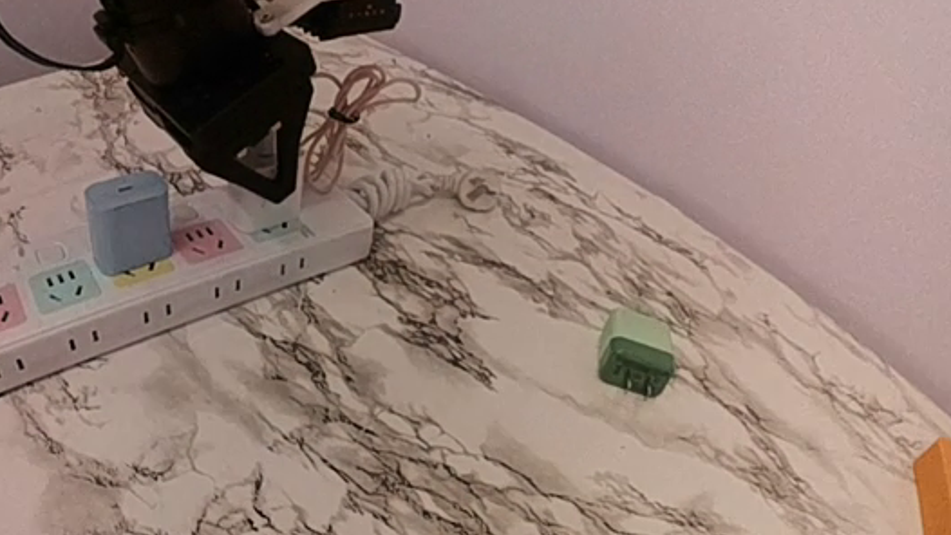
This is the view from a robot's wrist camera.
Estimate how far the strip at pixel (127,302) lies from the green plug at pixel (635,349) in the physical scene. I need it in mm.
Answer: around 277 mm
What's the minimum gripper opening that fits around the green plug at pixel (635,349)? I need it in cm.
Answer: around 4.8 cm
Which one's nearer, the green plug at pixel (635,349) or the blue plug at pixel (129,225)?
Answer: the blue plug
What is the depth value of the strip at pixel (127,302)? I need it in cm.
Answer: around 29.1 cm
